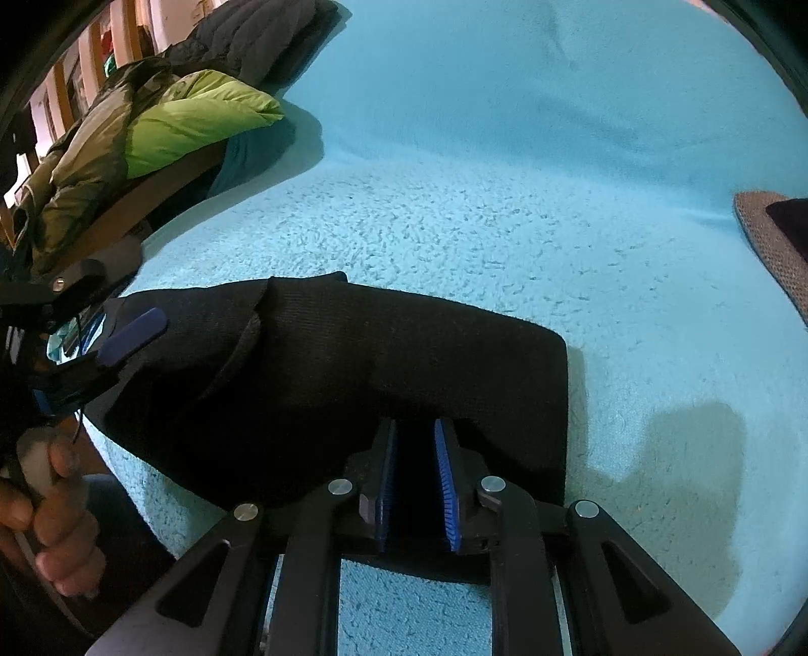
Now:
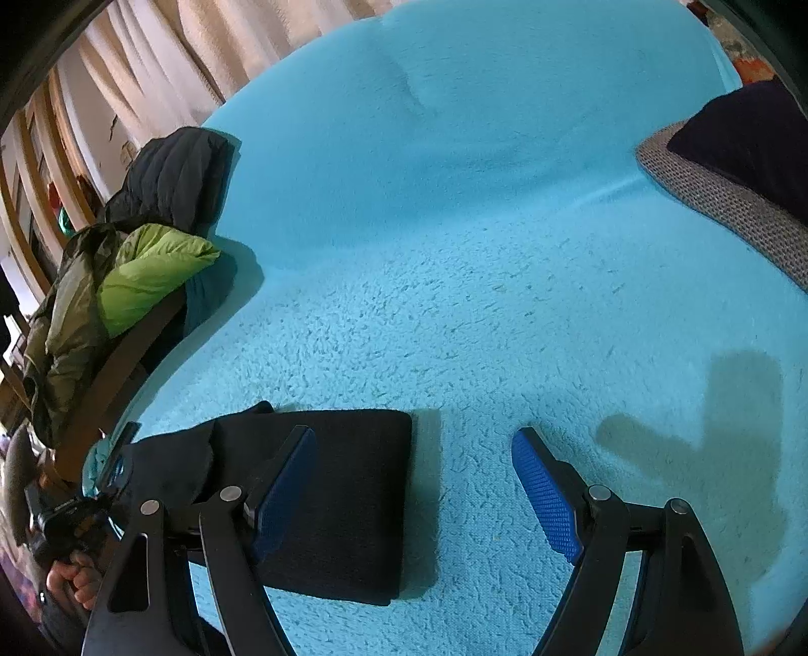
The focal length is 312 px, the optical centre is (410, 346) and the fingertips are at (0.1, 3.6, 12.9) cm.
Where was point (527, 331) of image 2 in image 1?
[653, 303]
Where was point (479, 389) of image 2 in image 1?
[617, 342]
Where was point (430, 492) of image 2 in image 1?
[575, 443]
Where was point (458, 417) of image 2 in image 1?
[601, 364]
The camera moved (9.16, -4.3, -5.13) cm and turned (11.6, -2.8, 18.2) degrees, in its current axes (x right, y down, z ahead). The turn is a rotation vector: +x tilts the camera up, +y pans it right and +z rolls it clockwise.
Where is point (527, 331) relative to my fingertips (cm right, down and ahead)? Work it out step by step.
Same point in image 1: (653, 303)
Lens distortion: too large to triangulate
Estimated depth ≈ 24.1 cm
Right of the camera ≈ 9.5 cm
Down from the camera ≈ -1.2 cm
From the fingertips = (right, down, depth) - fingertips = (9.5, -1.2, 24.1) - (0.1, 3.6, 12.9) = (9.4, -4.8, 11.2) cm
Would closing now pinch that exact spot? no
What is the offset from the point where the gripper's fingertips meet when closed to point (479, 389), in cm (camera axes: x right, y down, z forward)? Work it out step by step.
Same point in image 1: (617, 342)
Lens distortion: too large to triangulate
Estimated depth ≈ 21.6 cm
Right of the camera = (x - centre x) * depth / focal length = (479 - 410) * 21.6 / 312 = 4.8 cm
Down from the camera = (y - centre y) * depth / focal length = (389 - 346) * 21.6 / 312 = 3.0 cm
From the fingertips = (right, down, depth) - fingertips = (4.8, 3.0, 21.6) - (0.1, 3.6, 12.9) = (4.7, -0.6, 8.7) cm
Would closing now pinch that exact spot? no
